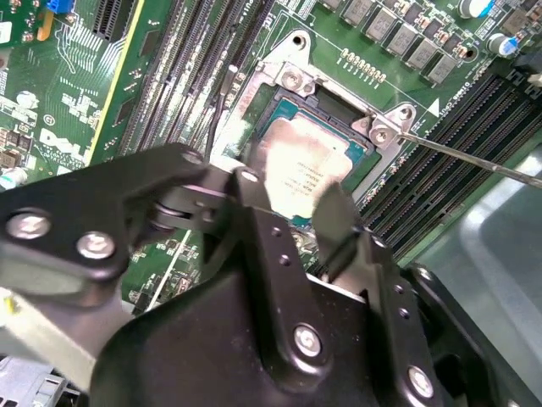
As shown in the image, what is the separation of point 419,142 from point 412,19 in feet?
0.156

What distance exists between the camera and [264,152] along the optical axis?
153 millimetres

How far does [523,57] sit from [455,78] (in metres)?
0.023

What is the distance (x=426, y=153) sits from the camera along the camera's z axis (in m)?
0.157

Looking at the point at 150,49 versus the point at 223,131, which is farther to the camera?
the point at 223,131

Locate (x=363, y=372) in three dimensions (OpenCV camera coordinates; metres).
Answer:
(0.020, 0.036, 0.070)

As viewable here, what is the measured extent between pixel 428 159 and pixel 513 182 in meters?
0.044

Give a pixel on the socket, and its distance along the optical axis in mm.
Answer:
[386,131], 147 mm

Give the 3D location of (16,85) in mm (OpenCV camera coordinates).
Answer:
(-114, -52, 148)

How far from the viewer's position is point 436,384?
0.068m

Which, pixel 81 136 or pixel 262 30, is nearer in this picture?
pixel 262 30

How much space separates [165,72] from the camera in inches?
5.55

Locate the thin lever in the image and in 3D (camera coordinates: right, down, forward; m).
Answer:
(474, 162), at (0.067, -0.013, 0.109)

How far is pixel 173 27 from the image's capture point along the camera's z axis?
132 millimetres

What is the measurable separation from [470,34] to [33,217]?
157mm

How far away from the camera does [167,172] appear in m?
0.095

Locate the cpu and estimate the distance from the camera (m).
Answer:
[305, 157], 0.153 m

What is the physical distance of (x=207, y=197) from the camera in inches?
4.00

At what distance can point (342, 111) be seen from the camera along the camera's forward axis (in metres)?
0.149

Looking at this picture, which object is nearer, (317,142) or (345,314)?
(345,314)
